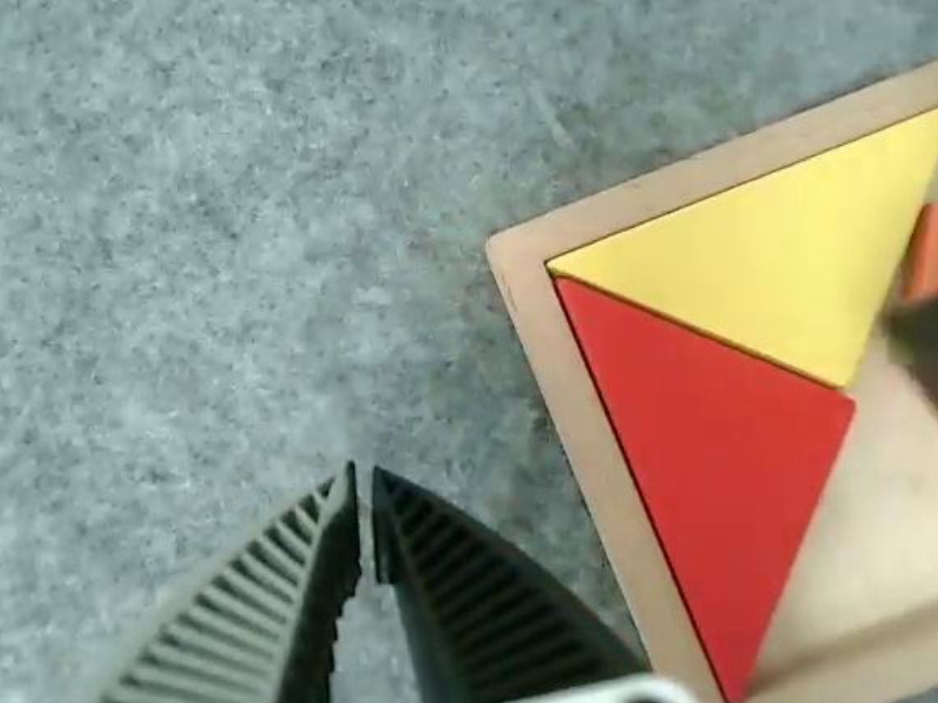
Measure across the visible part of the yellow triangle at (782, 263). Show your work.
True size ≈ 4.8 cm
Edge pixels: (749, 180), (830, 385)
Size in the image = √((830 - 749)² + (385 - 180)²) = 220 px
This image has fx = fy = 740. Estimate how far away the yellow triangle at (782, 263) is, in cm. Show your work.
Depth = focal length × true size / size in the image = 740 × 4.8 / 220 = 16.1 cm
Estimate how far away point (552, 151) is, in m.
0.174
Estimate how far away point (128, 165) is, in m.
0.180
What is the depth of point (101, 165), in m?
0.180
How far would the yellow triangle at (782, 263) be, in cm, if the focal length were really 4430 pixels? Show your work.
Depth = focal length × true size / size in the image = 4430 × 4.8 / 220 = 96.7 cm
